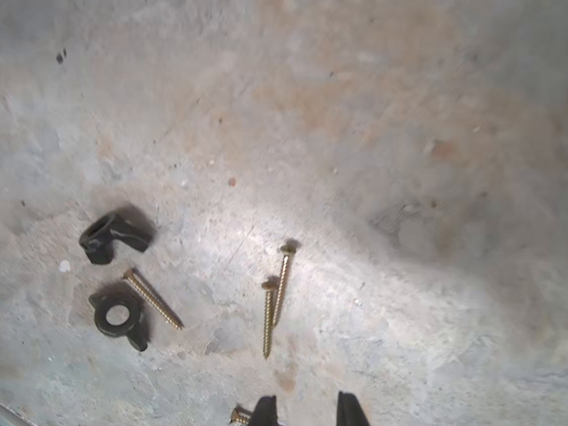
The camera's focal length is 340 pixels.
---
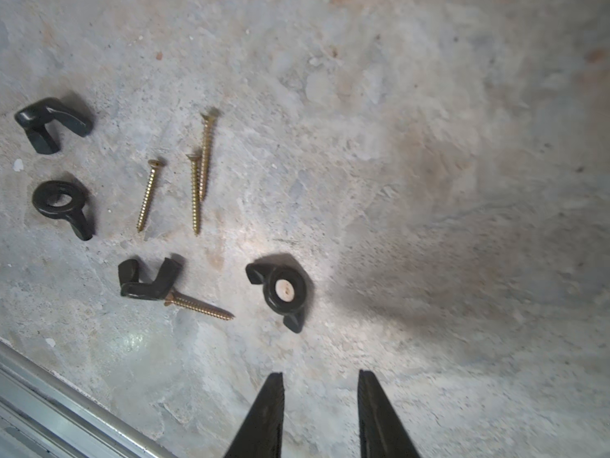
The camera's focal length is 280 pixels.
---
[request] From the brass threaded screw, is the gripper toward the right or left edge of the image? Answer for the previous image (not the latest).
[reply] right
